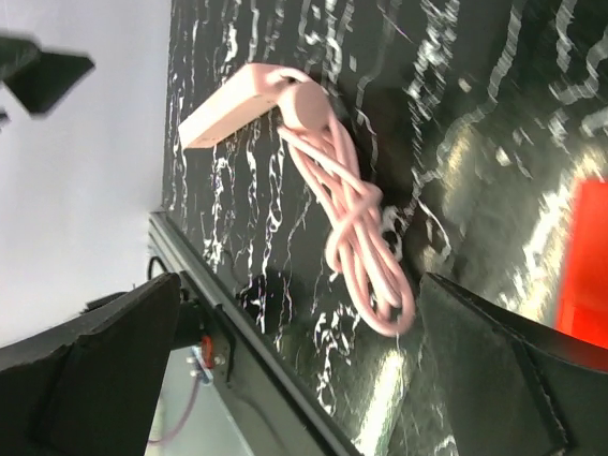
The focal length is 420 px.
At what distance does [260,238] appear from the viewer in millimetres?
459

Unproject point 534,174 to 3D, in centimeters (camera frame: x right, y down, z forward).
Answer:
(11.7, -2.7, 21.1)

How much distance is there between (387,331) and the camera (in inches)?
9.98

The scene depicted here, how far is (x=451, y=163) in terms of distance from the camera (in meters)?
0.25

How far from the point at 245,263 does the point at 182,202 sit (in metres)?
0.23

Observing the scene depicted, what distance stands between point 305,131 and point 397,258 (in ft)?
0.37

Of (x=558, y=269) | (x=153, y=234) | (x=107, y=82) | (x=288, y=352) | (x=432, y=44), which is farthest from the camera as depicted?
(x=153, y=234)

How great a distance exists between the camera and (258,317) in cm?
47.6

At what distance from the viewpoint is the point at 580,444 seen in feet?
0.21

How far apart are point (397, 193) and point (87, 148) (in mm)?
621

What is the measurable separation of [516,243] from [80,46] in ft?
2.27

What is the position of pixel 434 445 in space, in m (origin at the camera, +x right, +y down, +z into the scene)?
(0.087, 0.145, 0.278)

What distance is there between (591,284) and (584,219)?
22mm

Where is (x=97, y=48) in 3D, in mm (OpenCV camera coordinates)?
(-328, -284, 658)

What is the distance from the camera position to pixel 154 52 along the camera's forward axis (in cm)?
70.5

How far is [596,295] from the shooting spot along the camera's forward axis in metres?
0.14

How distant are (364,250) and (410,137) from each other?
0.08 metres

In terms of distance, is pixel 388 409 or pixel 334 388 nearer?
pixel 388 409

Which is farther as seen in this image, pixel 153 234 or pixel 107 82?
pixel 153 234

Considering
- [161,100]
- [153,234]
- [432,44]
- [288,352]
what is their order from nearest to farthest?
1. [432,44]
2. [288,352]
3. [161,100]
4. [153,234]

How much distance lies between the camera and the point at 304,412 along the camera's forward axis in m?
0.42

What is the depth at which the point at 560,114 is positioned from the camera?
7.82 inches

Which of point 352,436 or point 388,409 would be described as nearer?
point 388,409
